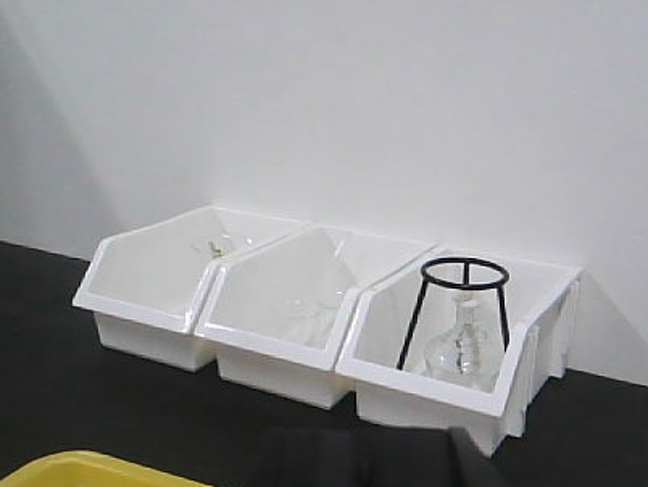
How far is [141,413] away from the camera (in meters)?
0.740

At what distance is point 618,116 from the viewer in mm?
750

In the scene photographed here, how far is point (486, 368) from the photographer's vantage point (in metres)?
0.732

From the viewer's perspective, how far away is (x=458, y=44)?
0.811 m

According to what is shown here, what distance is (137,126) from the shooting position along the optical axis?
3.474ft

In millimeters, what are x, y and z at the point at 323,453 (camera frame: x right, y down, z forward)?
(0, 27, 102)

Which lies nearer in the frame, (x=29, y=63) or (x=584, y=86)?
(x=584, y=86)

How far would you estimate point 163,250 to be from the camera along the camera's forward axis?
0.942 m

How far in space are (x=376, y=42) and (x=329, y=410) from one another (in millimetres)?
392

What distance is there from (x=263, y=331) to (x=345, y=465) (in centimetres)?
75.6

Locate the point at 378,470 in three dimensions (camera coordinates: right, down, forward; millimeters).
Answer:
(7, 29, 100)

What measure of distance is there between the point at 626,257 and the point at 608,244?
2.1 centimetres

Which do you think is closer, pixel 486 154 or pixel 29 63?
pixel 486 154

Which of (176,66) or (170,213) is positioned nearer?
(176,66)

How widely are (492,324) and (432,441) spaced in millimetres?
638

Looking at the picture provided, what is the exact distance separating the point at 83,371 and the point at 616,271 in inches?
21.61

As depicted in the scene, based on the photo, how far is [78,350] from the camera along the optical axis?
87.0cm

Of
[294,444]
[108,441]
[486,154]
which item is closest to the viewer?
[294,444]

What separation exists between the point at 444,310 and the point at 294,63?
349 mm

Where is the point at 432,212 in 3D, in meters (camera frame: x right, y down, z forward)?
(0.120, -0.035, 0.874)

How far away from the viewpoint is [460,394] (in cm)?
64.4

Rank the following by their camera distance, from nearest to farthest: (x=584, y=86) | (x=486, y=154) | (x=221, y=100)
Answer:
(x=584, y=86)
(x=486, y=154)
(x=221, y=100)

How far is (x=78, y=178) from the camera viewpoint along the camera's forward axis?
1.140m
